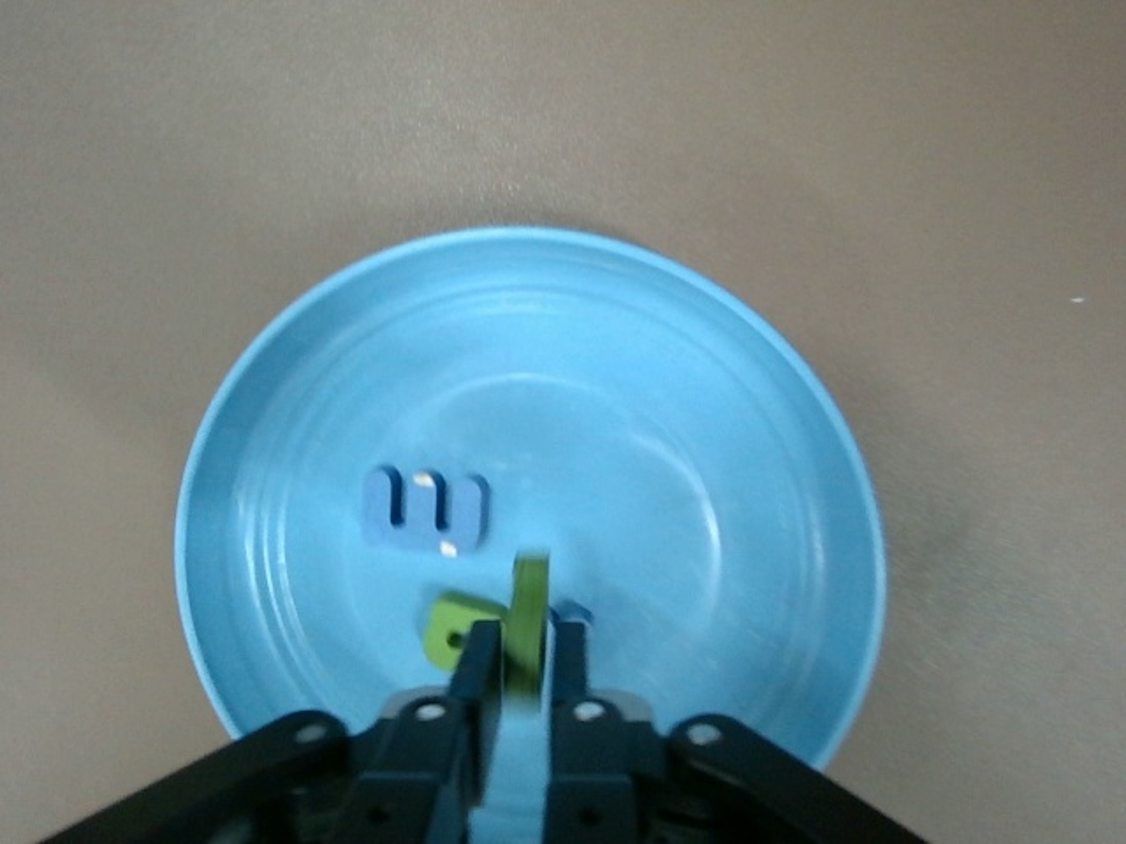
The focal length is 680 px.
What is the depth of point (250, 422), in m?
0.195
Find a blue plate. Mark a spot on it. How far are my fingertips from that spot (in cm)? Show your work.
Where the fingertips would meet: pixel (525, 687), depth ≈ 16.4 cm
Blue plate: pixel (651, 438), depth ≈ 20.1 cm
Forward = object depth - fingertip depth = 20.1 - 16.4 = 3.7 cm
Right of the fingertips ≈ 3.5 cm
Down from the fingertips ≈ -6.0 cm
Total distance = √(forward² + right² + down²) = √(3.7² + 3.5² + (-6.0)²) = 7.9 cm
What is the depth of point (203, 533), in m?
0.198
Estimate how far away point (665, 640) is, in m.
0.212
